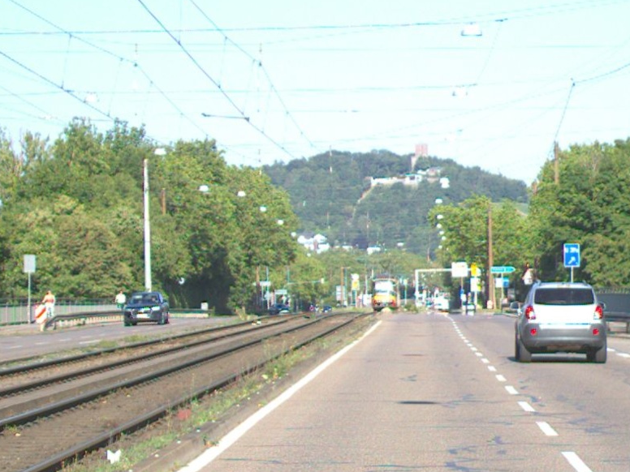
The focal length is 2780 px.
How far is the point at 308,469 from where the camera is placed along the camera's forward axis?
23.7 metres

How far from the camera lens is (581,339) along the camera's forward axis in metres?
57.0

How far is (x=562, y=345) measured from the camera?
57044 millimetres

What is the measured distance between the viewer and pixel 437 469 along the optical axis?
940 inches
